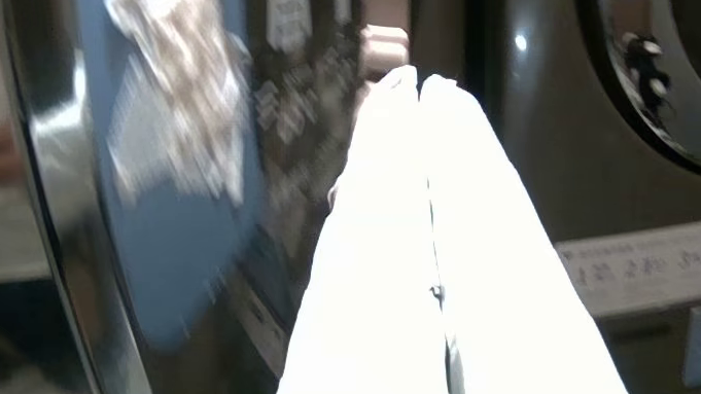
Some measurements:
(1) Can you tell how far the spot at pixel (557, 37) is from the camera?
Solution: 64.2 cm.
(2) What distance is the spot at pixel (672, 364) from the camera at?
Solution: 79.8 cm.
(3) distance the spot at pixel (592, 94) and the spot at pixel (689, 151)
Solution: 13.3 cm.
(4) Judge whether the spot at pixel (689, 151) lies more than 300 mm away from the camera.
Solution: Yes.
